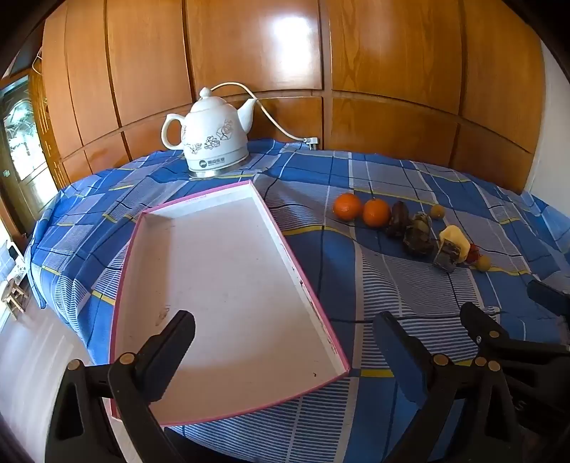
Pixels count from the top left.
Pixel [215, 377] appears at a camera distance of 149 mm.
Going straight from pixel [277, 321] to pixel [215, 377] covers 73 mm.
Of pixel [296, 178] and pixel [317, 338], the more remote from the camera is pixel [296, 178].
Of pixel [213, 367] and pixel [223, 187], the camera is farther from pixel [223, 187].
The estimated depth of pixel [277, 321] from the camera is 186 mm.
The distance from the camera to pixel [356, 170] is 426 mm.
